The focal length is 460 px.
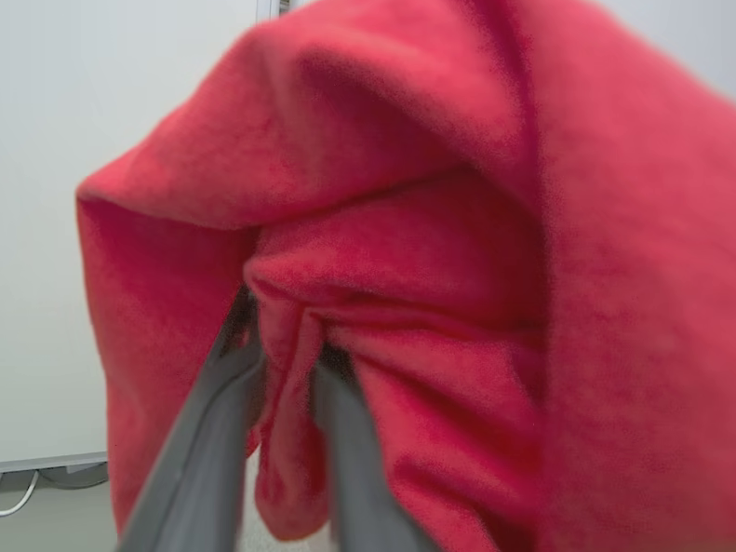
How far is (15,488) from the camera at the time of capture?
26.79 inches

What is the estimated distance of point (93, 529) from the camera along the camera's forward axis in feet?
2.141

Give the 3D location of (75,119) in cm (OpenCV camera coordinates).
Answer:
(-37.8, -20.4, 53.2)

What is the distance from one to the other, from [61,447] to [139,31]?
645 mm

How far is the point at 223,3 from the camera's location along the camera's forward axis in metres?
0.562

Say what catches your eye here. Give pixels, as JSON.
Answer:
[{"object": "red clothing", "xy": [446, 264]}]

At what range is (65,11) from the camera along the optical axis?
48.8cm

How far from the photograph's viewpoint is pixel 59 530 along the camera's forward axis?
0.636m

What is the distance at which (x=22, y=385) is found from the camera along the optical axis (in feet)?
2.004

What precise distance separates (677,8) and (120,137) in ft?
3.008

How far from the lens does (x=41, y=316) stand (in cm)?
59.1

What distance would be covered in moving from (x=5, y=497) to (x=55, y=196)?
20.66 inches

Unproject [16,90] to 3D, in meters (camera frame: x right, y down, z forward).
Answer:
(-0.435, -0.232, 0.492)

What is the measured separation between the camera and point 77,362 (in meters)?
0.636

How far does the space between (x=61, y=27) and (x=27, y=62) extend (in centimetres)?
6.1
